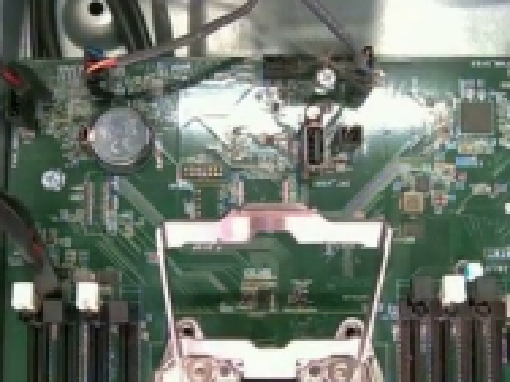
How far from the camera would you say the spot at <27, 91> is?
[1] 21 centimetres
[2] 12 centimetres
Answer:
1
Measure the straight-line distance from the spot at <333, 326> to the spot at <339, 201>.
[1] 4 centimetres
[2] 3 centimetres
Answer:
1
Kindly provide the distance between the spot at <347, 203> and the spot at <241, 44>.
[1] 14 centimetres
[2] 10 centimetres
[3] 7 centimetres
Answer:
3
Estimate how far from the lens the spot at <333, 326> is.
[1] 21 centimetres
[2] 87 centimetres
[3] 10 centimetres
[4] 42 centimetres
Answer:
1
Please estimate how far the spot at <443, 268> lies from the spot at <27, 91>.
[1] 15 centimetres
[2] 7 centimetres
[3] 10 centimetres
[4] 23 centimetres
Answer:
1
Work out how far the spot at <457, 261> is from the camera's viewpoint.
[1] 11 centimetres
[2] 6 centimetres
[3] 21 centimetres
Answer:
3
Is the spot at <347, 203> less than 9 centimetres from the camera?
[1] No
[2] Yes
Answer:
1
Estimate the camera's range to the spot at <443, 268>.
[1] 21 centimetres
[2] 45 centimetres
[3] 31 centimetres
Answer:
1
